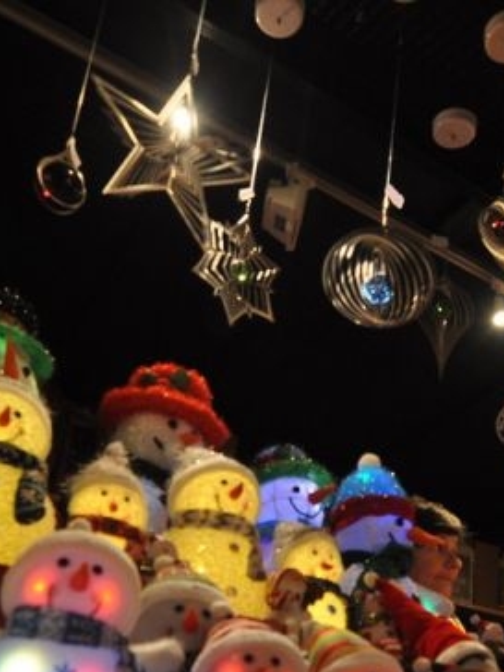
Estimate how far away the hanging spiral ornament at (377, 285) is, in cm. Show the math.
Edges: (321, 278), (435, 278)
Actual size ~ 26.6 cm
Size in pixels = 435 - 321 = 114 px
Focal length ~ 830 px
Depth = focal length * actual size / size in pixels = 830 * 26.6 / 114 = 193.7 cm
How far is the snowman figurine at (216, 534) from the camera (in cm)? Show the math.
Edges: (222, 454), (236, 614)
Actual size ~ 32.0 cm
Size in pixels = sqrt((236 - 222)**2 + (614 - 454)**2) = 161 px
Depth = focal length * actual size / size in pixels = 830 * 32.0 / 161 = 165.0 cm
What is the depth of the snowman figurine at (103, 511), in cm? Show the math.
Edges: (121, 444), (127, 553)
Actual size ~ 20.3 cm
Size in pixels = sqrt((127 - 121)**2 + (553 - 444)**2) = 109 px
Depth = focal length * actual size / size in pixels = 830 * 20.3 / 109 = 154.6 cm
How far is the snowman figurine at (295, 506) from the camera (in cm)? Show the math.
Edges: (265, 448), (273, 568)
Actual size ~ 30.1 cm
Size in pixels = sqrt((273 - 265)**2 + (568 - 448)**2) = 120 px
Depth = focal length * actual size / size in pixels = 830 * 30.1 / 120 = 208.2 cm
